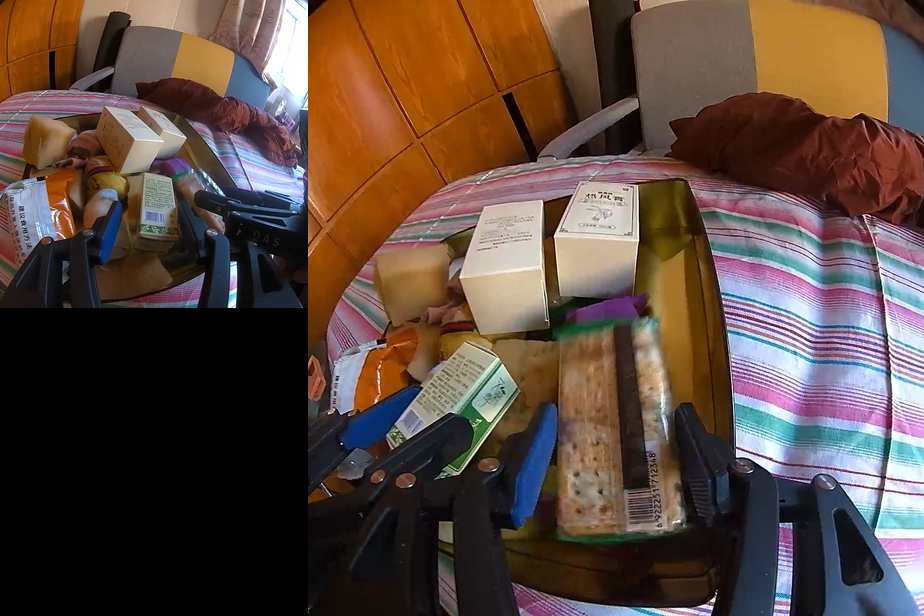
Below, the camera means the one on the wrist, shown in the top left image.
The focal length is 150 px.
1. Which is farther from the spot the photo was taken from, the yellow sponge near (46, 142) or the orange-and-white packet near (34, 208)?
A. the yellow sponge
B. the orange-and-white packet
A
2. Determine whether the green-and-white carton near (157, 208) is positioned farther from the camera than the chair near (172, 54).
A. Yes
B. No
B
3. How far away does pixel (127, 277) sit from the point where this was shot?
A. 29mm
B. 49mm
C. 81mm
C
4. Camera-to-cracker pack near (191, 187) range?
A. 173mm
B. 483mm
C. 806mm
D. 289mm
A
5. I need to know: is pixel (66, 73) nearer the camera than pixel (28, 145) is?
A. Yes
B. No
B
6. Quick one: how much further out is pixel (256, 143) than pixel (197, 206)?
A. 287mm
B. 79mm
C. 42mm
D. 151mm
A
